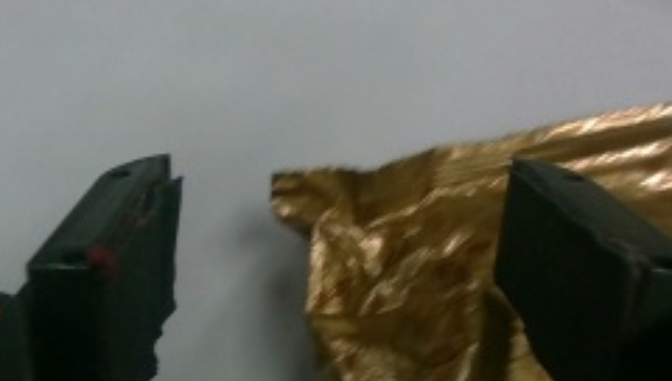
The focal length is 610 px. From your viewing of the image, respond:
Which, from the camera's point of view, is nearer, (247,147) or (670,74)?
(247,147)

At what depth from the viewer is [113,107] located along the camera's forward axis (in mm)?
146

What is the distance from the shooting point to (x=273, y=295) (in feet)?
0.421

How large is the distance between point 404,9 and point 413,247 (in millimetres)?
101

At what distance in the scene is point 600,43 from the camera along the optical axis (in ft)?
0.600

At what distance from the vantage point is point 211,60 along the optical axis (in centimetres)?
15.8

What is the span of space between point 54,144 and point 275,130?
0.053m

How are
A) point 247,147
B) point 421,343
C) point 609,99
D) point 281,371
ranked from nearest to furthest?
point 421,343 < point 281,371 < point 247,147 < point 609,99

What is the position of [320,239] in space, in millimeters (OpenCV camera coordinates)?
(-3, 8, 104)

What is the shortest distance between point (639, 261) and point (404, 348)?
0.034m

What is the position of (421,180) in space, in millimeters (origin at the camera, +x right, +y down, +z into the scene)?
(14, -2, 106)

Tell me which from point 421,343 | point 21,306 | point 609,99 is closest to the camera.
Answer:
point 21,306

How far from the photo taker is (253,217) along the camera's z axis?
13.7 cm

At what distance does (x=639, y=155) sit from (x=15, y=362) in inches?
4.49

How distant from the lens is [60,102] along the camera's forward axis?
144mm

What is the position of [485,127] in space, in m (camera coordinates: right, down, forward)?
(0.038, -0.016, 0.160)

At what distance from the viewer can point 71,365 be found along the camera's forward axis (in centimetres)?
6.8

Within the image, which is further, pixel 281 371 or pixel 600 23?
pixel 600 23

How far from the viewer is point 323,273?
0.093m

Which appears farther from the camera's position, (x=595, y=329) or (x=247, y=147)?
(x=247, y=147)

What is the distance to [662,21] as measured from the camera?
0.192 meters

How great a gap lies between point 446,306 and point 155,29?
112 mm
